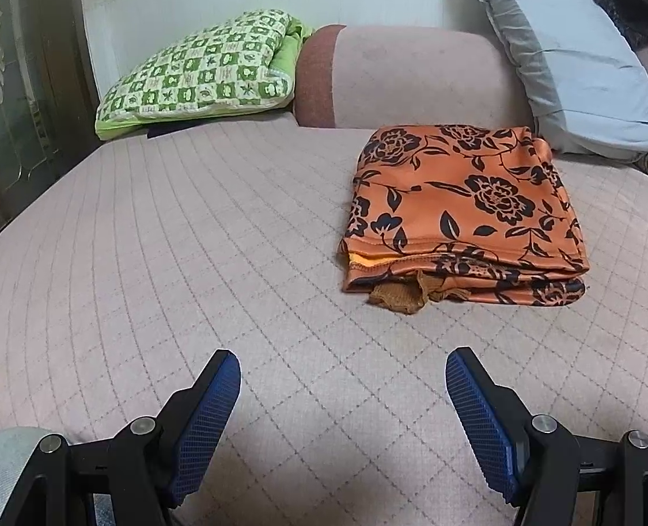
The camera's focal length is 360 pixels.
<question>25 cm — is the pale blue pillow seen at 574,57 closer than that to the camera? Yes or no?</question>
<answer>no</answer>
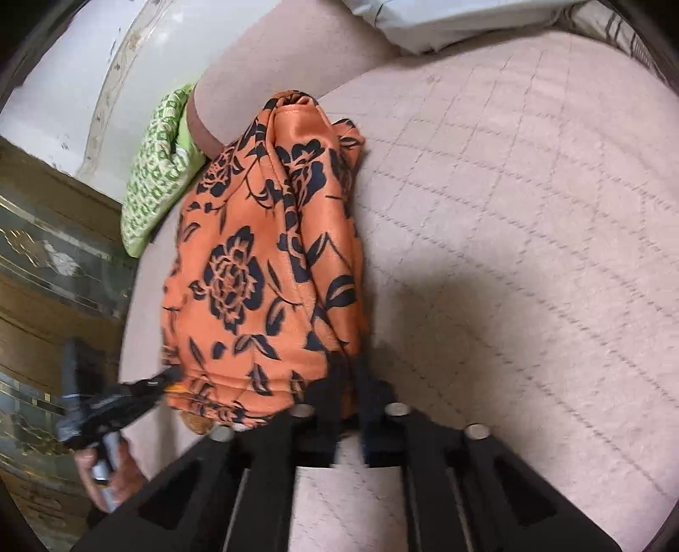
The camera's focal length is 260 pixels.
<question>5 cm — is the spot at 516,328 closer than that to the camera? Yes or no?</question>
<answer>no</answer>
